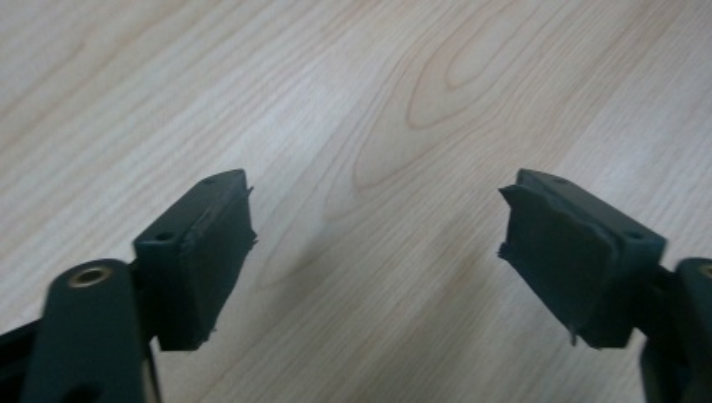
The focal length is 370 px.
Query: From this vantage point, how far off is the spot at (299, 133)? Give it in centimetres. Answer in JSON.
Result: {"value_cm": 13.4}
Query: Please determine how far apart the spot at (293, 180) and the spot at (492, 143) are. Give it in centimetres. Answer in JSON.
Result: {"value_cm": 7.2}
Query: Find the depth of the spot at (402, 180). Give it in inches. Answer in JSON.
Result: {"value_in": 5.0}
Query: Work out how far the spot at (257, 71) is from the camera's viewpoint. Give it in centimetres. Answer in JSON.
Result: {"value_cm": 14.3}
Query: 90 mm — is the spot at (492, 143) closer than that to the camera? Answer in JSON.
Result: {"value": false}
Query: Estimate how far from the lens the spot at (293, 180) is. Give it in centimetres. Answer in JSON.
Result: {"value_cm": 12.9}
